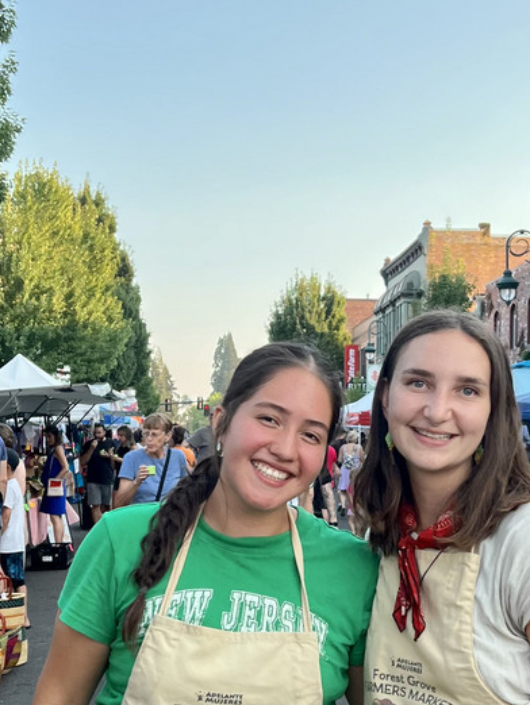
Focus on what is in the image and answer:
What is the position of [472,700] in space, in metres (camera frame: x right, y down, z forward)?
(0.34, 0.57, 1.51)

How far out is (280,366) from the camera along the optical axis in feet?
5.90

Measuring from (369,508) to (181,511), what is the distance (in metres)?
0.35

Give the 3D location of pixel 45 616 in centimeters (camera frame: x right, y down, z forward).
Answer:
(-216, 261, 952)

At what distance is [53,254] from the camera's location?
34950mm

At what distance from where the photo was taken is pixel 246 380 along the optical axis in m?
1.80

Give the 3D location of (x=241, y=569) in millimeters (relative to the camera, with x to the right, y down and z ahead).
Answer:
(-42, 383, 1686)

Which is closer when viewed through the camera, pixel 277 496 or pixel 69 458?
pixel 277 496

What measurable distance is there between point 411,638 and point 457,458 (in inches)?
12.7

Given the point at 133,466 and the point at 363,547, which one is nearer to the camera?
the point at 363,547

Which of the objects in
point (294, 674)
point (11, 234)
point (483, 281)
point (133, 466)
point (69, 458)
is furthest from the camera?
point (483, 281)

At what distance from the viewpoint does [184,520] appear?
1.74 meters

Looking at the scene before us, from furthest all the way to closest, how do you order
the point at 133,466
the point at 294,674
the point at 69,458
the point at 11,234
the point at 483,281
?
1. the point at 483,281
2. the point at 11,234
3. the point at 69,458
4. the point at 133,466
5. the point at 294,674

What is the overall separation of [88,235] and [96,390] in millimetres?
24929

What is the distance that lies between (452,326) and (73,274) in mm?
34878

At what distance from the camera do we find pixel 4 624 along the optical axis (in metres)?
7.02

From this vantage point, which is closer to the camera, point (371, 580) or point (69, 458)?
point (371, 580)

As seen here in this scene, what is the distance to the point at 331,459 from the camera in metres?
15.9

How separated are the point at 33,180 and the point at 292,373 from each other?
3661 cm

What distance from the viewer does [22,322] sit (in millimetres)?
33783

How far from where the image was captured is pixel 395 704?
62.3 inches

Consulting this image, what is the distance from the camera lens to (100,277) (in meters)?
39.7

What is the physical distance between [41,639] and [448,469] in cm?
761
